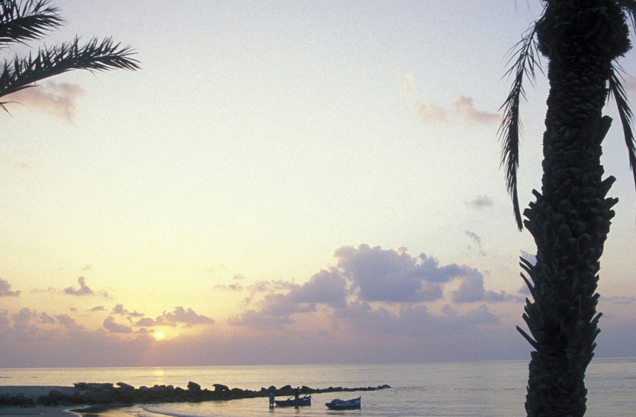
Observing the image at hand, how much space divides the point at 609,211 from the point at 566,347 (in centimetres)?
142

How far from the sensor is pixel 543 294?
595 centimetres

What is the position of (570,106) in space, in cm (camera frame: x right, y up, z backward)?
(253, 101, -607)

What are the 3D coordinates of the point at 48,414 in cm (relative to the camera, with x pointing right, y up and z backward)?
(-1359, -1060, -3200)

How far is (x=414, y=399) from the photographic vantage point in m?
50.5

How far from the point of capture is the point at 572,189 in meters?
5.94

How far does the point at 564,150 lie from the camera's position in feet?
19.8

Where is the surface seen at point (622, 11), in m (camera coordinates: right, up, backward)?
(3.64, 2.32, -7.27)

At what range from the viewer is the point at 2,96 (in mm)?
6852

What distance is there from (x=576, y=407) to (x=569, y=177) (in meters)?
2.24

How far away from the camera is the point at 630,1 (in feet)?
25.1

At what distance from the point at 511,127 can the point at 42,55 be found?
18.7ft

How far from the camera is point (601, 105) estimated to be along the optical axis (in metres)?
6.07

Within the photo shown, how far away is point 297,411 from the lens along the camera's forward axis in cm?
4020

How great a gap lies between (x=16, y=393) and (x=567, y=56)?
49477 millimetres

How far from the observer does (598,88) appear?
6.12m
